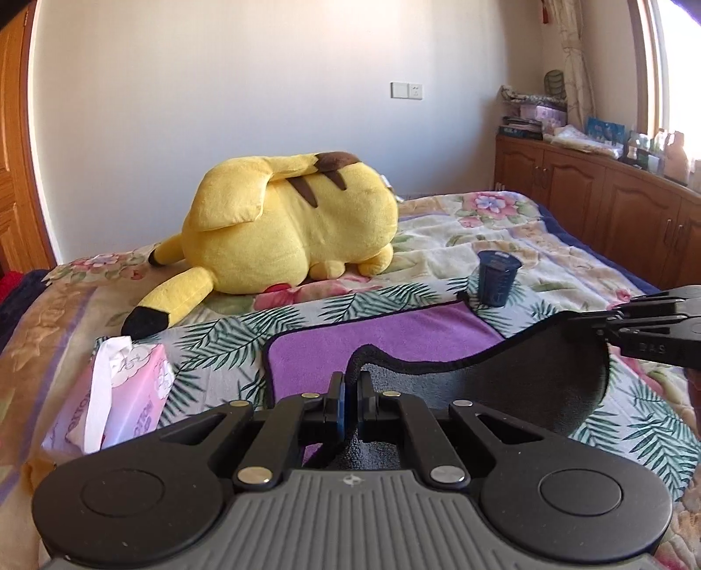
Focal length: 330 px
How far back from the lens is the grey underside at 504,377? Reply in plain English.
=> The z-distance from the camera to the grey underside at 504,377 is 7.9 inches.
How far off is the big yellow plush toy at 289,228 from whoever took this picture? Reply in plain English.
=> The distance between the camera and the big yellow plush toy at 289,228 comes out to 19.6 inches.
Find which of the point at 171,138 and the dark blue cup at 497,279 lies farther from the camera. Reply in plain English.
=> Measured from the camera, the farther of the point at 171,138 and the dark blue cup at 497,279 is the point at 171,138.
How far is the point at 549,105 from me, looking through this camera? Reply in plain English.
=> Relative to the camera, the point at 549,105 sits at a depth of 49.4 inches.
i need the depth for the pink tissue pack at 123,395
Reply in plain English.
=> From the lens, the pink tissue pack at 123,395 is about 8.8 inches away.
How far off is the point at 251,102 from whoever took this picture? Reply in plain English.
=> Along the camera's viewing axis, the point at 251,102 is 46.5 inches out.
Find out if the point at 300,31 is farther than 30 inches from the camera
=> Yes.
